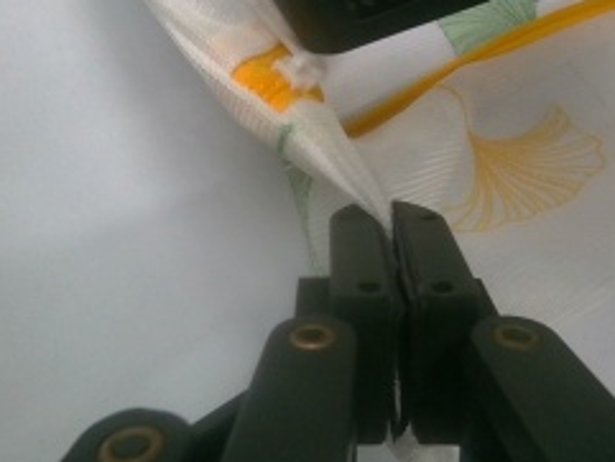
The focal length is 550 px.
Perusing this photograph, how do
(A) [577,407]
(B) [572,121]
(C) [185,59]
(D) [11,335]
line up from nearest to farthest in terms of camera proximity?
(A) [577,407]
(D) [11,335]
(C) [185,59]
(B) [572,121]

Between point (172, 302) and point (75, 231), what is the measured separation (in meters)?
0.026

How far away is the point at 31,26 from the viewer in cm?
12.7

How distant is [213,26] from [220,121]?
37 millimetres

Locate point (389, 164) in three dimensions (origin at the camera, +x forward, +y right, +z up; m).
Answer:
(0.131, 0.020, 0.016)

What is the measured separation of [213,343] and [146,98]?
0.059m

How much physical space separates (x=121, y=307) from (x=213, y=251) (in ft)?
0.074

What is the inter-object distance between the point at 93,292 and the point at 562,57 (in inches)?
5.82

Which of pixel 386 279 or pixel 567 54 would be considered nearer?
pixel 386 279

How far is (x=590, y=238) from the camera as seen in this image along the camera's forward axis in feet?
0.498

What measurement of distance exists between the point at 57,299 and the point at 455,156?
0.322 feet

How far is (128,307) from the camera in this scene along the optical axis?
11.8 centimetres

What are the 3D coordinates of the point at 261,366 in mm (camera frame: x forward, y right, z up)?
(66, -5, -16)

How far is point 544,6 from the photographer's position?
16.6 cm

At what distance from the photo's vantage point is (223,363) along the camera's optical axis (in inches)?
4.70

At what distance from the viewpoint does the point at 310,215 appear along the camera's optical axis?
12.8cm

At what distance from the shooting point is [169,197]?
0.126 m

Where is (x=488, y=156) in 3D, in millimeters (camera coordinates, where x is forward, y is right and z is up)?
(147, 49, 20)

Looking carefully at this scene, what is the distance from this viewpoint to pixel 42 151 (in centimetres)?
12.2

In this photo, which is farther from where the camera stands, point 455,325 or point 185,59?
point 185,59

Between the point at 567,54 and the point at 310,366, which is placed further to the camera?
the point at 567,54

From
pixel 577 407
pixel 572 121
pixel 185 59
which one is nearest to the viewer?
pixel 577 407

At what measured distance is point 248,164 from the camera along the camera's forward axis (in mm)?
132
